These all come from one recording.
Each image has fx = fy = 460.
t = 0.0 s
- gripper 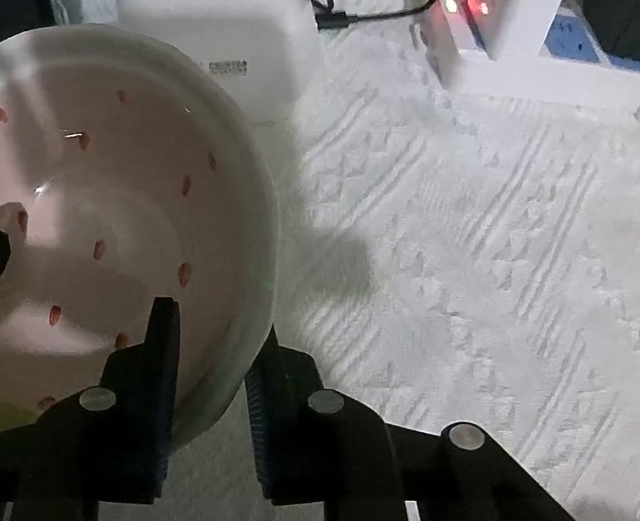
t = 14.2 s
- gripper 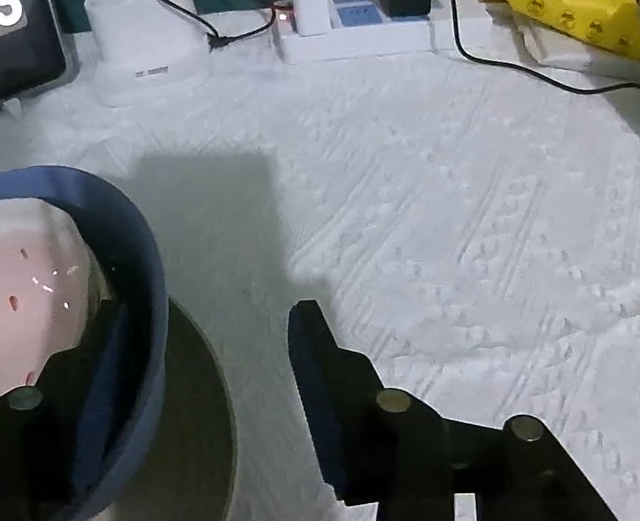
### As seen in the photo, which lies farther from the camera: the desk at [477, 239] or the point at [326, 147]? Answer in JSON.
{"answer": "point at [326, 147]"}

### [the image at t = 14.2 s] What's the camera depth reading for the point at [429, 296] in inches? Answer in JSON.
{"answer_in": 9.4}

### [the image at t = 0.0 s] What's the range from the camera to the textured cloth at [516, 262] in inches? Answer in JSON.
{"answer_in": 7.1}

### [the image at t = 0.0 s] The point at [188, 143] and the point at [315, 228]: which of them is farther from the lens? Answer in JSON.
{"answer": "point at [315, 228]"}

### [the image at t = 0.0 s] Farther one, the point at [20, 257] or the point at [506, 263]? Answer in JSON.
{"answer": "point at [506, 263]"}

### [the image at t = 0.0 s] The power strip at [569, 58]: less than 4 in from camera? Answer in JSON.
{"answer": false}

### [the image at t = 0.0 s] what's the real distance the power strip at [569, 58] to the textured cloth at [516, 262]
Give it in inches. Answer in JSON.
{"answer_in": 4.1}

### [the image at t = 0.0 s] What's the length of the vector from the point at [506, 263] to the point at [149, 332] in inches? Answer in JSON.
{"answer_in": 5.5}

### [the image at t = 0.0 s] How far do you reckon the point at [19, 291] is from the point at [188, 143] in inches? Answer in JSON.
{"answer_in": 3.1}

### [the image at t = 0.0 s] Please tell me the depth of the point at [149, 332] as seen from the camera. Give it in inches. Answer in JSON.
{"answer_in": 3.9}

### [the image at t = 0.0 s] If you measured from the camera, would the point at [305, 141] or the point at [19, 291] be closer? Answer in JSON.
{"answer": "point at [19, 291]"}

